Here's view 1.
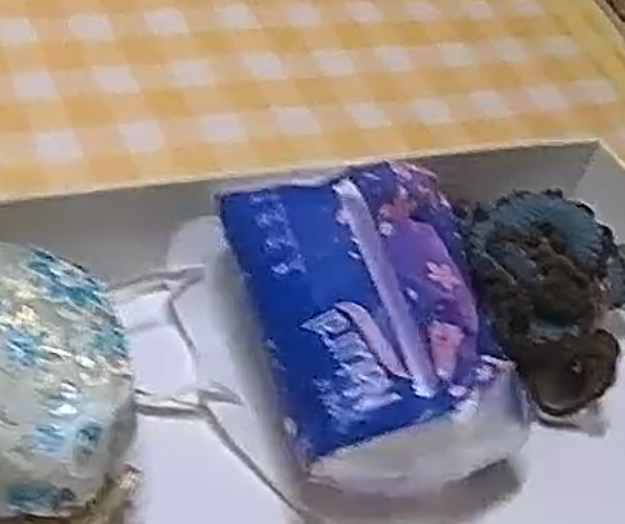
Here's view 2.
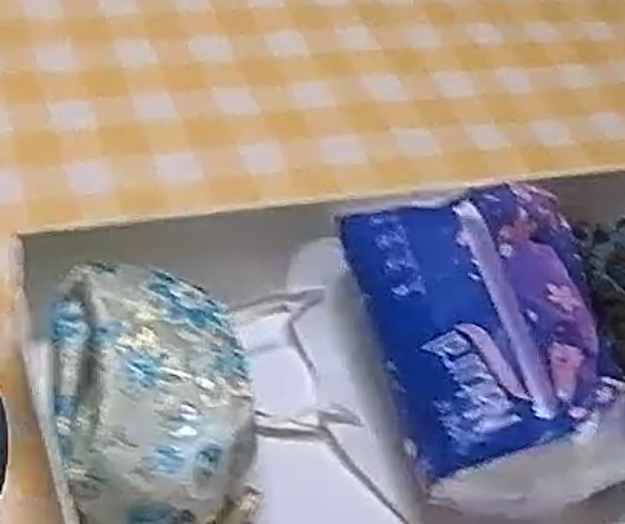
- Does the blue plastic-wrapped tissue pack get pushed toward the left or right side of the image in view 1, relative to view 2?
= left
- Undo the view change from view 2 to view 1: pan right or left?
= left
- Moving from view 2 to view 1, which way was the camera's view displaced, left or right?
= right
